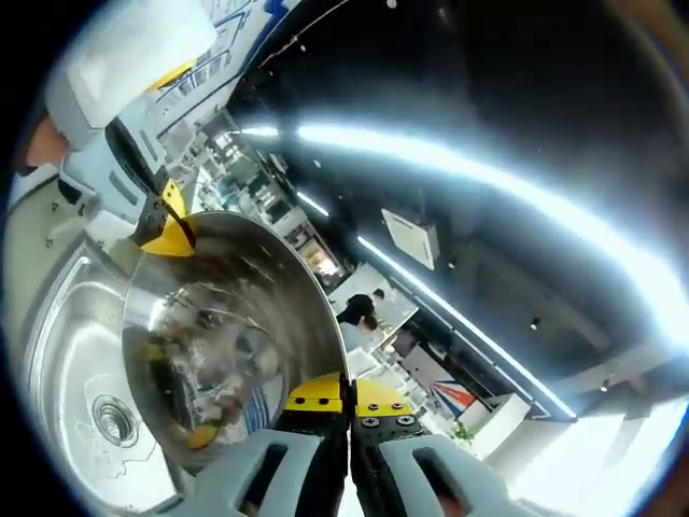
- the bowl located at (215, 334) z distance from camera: 0.14 meters
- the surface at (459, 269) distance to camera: 3.25 meters
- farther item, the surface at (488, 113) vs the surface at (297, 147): the surface at (297, 147)
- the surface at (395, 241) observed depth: 3.94 meters
